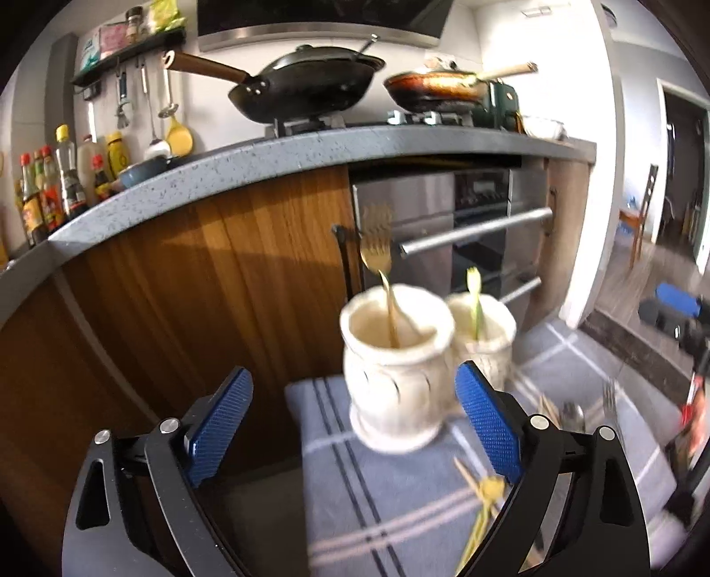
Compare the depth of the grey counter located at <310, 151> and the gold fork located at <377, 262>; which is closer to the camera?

the gold fork

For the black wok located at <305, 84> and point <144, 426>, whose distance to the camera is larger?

the black wok located at <305, 84>

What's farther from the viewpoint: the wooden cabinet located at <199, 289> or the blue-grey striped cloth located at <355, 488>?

the wooden cabinet

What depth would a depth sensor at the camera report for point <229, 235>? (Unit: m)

around 0.328 m

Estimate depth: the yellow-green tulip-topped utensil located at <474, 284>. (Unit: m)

around 0.259 m

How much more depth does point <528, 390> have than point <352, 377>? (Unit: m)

around 0.074 m

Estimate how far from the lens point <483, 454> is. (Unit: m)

around 0.228 m

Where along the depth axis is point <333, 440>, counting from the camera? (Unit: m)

around 0.271 m

